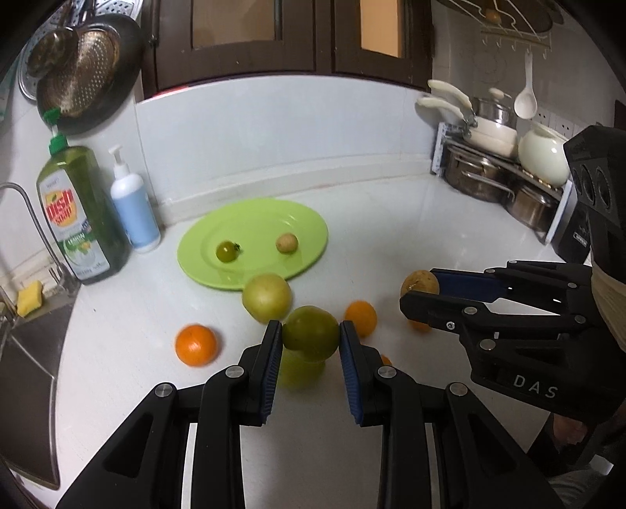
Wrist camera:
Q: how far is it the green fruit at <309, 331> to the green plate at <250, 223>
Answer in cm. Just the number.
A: 31.1
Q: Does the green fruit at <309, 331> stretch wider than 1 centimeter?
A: yes
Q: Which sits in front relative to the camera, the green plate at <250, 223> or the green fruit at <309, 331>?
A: green fruit
